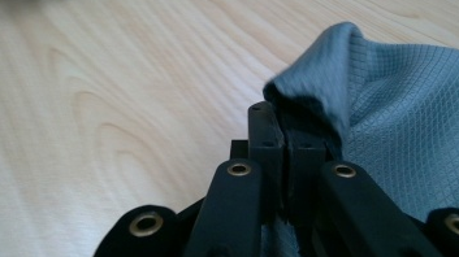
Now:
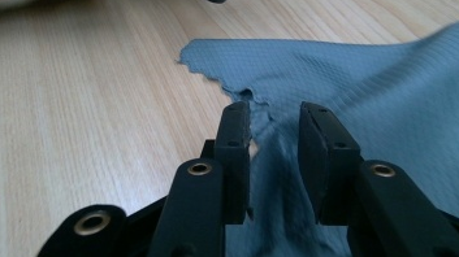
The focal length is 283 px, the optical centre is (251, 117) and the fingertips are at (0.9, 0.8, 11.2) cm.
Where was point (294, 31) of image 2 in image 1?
[131, 30]
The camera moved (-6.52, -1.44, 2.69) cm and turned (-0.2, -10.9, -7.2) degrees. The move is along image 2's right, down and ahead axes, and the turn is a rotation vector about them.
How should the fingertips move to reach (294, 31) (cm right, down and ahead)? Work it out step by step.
Same point in image 1: (131, 30)
Lens distortion: small
Without the rotation = (131, 30) rotated by (0.2, 10.9, 7.2) degrees = (201, 23)
Parallax in x = 201 − 294 = -93 px
Pixels from centre = 201 − 251 = -50 px
Depth = (focal length × move right − pixels from centre × move ahead) / parallax = (283 × (-6.52) − (-50) × 2.69) / (-93) = (-1845.16 − (-134.5)) / (-93) = -1710.66 / (-93) = 18.4 cm
Right of the camera = (x − centre x) × depth / focal length = (294 − 251) × 18.4 / 283 = 2.8 cm
Down from the camera = (y − centre y) × depth / focal length = (31 − 117) × 18.4 / 283 = -5.6 cm
From the fingertips = (right, down, depth) − fingertips = (2.8, -5.6, 18.4) − (0.9, 0.8, 11.2) = (1.9, -6.4, 7.2) cm
Would the fingertips close on that exact spot? no
